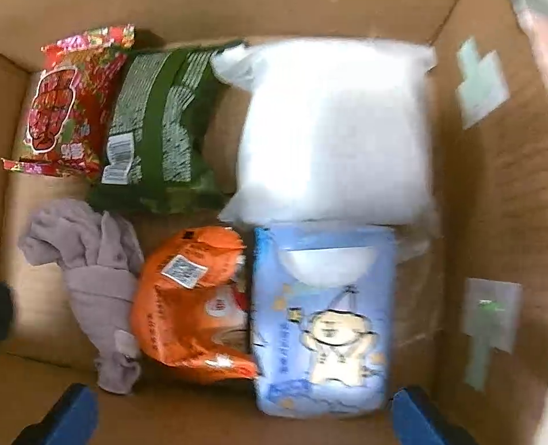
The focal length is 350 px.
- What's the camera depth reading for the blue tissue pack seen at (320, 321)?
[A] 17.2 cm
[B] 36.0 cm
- A
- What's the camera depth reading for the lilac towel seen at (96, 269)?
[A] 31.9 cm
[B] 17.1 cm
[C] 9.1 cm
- B
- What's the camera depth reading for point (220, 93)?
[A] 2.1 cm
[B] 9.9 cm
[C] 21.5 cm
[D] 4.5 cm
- C
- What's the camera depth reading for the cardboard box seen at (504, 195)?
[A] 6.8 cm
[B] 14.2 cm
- B
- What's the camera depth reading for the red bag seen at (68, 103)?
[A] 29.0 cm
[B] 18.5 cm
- B
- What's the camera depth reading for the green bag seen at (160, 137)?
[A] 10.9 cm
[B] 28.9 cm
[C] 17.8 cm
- C
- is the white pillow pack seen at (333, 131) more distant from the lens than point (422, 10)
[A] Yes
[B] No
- B
